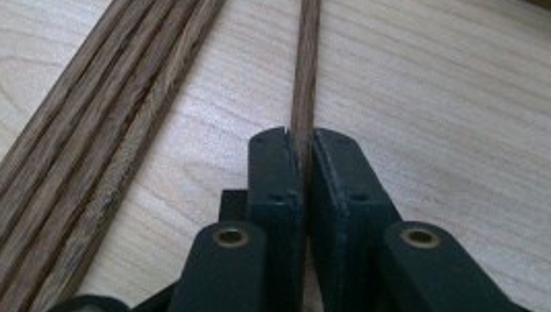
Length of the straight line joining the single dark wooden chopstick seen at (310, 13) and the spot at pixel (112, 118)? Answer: The single dark wooden chopstick seen at (310, 13) and the spot at pixel (112, 118) are 6.3 cm apart.
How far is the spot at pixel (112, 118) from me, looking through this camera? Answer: The spot at pixel (112, 118) is at a depth of 11.7 cm.
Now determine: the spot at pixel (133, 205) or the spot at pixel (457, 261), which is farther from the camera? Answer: For the spot at pixel (133, 205) versus the spot at pixel (457, 261), the deeper object is the spot at pixel (133, 205).
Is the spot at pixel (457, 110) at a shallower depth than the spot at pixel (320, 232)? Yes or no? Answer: no
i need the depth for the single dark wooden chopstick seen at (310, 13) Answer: The camera is separated from the single dark wooden chopstick seen at (310, 13) by 12.8 cm.
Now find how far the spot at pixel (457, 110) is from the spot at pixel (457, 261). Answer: The vector from the spot at pixel (457, 261) to the spot at pixel (457, 110) has a length of 6.6 cm.
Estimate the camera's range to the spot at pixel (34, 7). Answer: Along the camera's viewing axis, the spot at pixel (34, 7) is 13.1 cm out.
